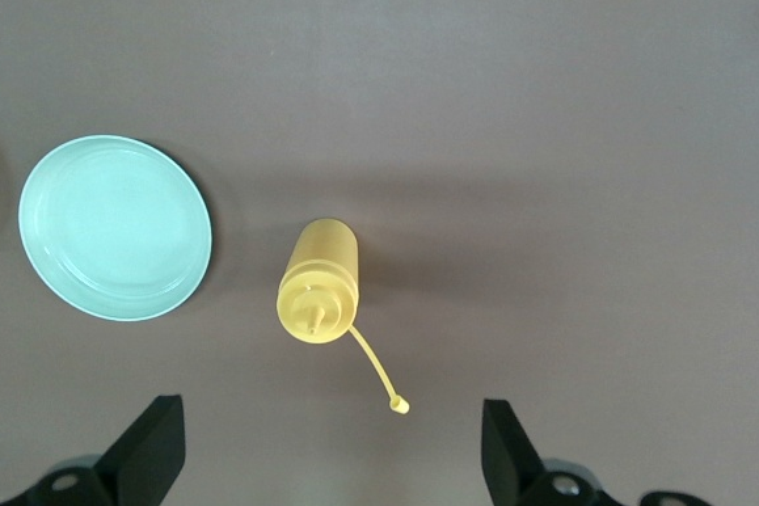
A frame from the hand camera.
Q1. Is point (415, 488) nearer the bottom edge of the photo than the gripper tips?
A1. yes

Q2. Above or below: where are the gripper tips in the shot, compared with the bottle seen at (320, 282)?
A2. below

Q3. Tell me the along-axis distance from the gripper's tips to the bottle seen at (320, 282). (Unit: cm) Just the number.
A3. 22.4

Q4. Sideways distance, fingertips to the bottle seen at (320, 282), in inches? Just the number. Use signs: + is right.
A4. -1.0

